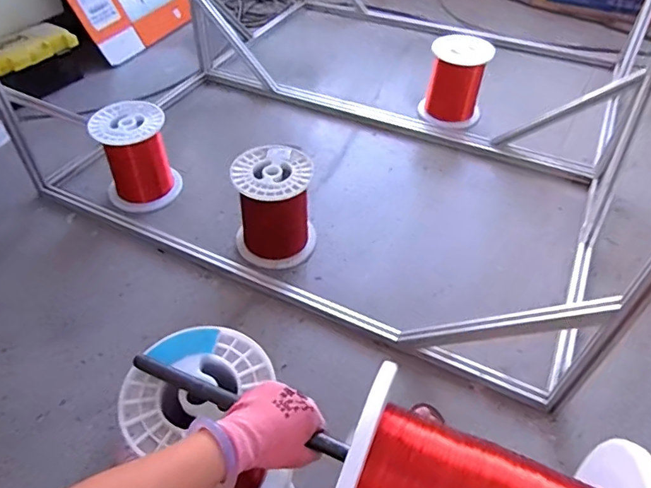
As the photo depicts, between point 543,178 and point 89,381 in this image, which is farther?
point 543,178

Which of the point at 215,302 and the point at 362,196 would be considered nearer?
the point at 215,302

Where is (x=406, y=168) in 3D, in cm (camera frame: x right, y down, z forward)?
(24.9, -23.5, 156.8)

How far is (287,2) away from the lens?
234.6 cm

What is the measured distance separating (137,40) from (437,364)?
5.797ft

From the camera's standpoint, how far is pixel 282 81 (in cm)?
183.7

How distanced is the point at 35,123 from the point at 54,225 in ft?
2.032

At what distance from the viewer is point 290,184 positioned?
1129 millimetres

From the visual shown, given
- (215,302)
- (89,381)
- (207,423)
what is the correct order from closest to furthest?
(207,423) → (89,381) → (215,302)

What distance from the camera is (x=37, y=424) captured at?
945mm

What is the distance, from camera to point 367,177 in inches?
60.05

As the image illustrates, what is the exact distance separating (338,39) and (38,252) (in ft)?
5.023

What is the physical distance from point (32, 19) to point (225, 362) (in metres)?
1.877

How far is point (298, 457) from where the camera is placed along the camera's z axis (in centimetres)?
48.1

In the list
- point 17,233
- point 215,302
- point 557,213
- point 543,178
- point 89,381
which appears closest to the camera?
point 89,381

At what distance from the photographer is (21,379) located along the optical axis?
1.022m

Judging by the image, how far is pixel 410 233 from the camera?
1.378 meters

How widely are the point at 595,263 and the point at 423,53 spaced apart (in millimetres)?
1221

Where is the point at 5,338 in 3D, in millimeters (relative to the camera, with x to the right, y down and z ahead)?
(-746, 221, 1107)

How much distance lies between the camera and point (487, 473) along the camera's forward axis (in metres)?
0.433

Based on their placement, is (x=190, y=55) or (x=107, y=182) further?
(x=190, y=55)

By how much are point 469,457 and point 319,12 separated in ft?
7.576

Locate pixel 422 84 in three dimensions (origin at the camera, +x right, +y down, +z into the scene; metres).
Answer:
(0.360, -0.601, 1.898)
